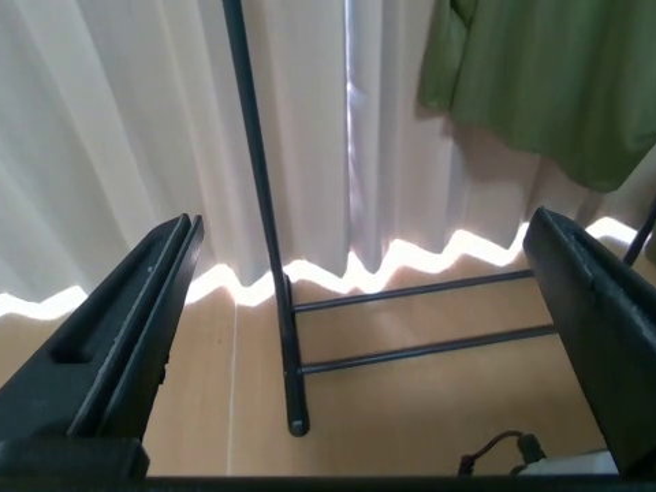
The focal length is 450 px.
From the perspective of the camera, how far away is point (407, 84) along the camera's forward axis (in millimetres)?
794

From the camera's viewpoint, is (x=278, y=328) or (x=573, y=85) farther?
(x=278, y=328)

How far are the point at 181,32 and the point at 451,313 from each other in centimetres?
78.2

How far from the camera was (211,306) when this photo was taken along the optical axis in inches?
42.44

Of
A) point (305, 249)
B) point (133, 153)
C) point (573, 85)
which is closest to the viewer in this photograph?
point (573, 85)

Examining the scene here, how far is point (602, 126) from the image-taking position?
640mm

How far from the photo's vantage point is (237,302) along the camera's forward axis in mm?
1083

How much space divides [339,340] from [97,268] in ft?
1.988

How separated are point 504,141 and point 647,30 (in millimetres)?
244

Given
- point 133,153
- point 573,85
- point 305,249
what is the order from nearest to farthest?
point 573,85 < point 133,153 < point 305,249

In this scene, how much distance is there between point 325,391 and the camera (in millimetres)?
899

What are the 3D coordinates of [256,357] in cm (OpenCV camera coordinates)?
(-16.2, 24.4, 97.3)

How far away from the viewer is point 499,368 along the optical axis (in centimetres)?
91.1

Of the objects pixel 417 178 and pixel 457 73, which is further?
pixel 417 178

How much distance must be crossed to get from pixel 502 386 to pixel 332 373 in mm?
344

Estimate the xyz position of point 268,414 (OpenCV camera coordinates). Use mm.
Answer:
(-121, 333, 872)

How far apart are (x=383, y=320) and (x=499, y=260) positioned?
0.342 meters

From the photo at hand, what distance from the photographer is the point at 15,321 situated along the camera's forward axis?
1096 millimetres

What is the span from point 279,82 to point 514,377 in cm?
73.8

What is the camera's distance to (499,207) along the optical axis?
1025mm

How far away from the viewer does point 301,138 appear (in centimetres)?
86.1

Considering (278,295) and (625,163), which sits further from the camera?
(278,295)

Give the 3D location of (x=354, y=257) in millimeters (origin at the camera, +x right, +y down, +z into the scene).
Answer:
(61, 25, 1087)
